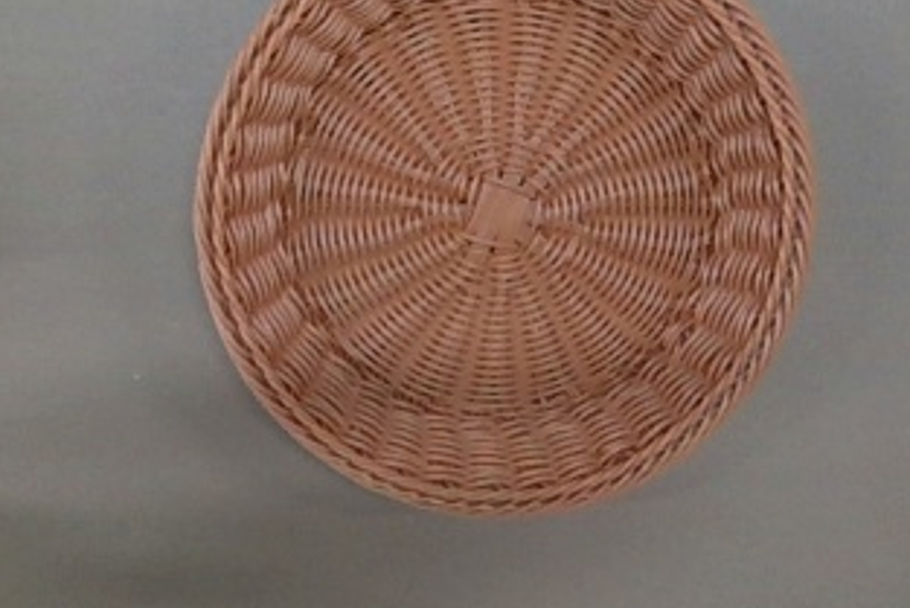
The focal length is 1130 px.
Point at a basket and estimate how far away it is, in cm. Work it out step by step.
Pixel: (504, 181)
Opposite edges: (199, 203), (809, 203)
Size in the image = 809 − 199 = 610 px
Physical size ≈ 28.8 cm
Distance = focal length × physical size ÷ size in the image = 1130 × 28.8 ÷ 610 = 53.4 cm
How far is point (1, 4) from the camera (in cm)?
56.1
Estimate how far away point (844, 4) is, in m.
0.568
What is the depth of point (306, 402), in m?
0.562
